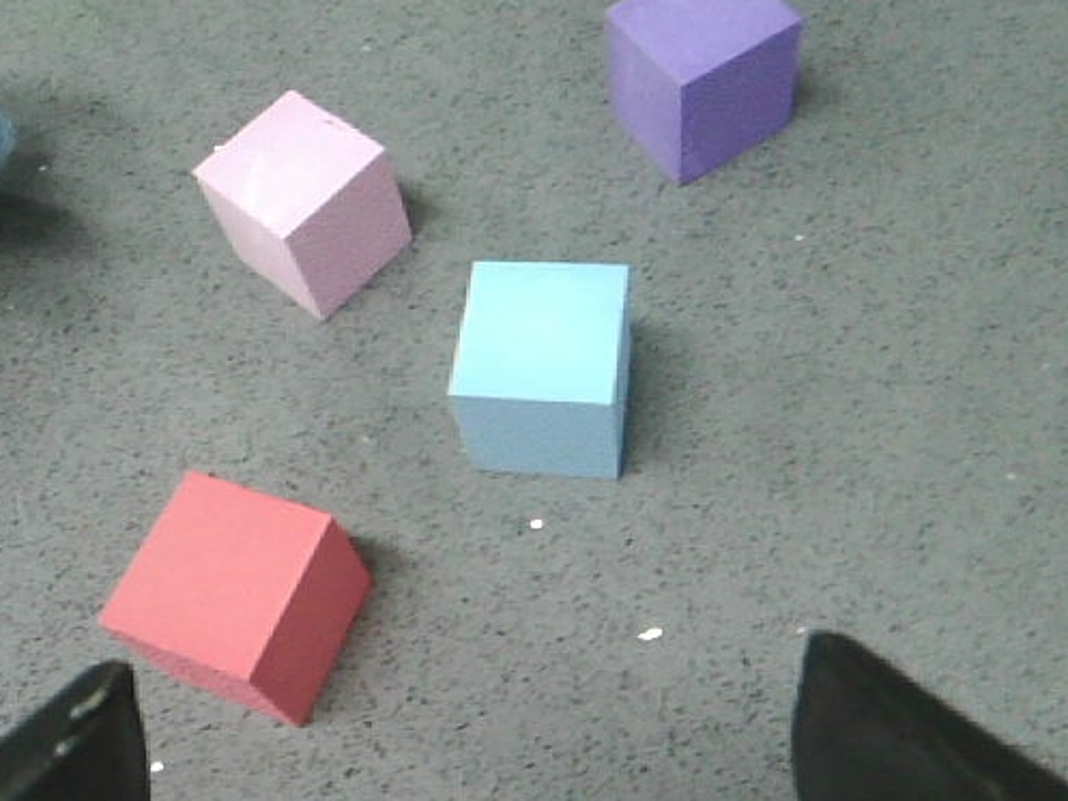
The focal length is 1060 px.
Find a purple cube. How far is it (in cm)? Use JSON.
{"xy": [703, 44], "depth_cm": 44.4}
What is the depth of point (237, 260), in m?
0.51
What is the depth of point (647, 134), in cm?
48.8
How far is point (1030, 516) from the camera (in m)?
0.39
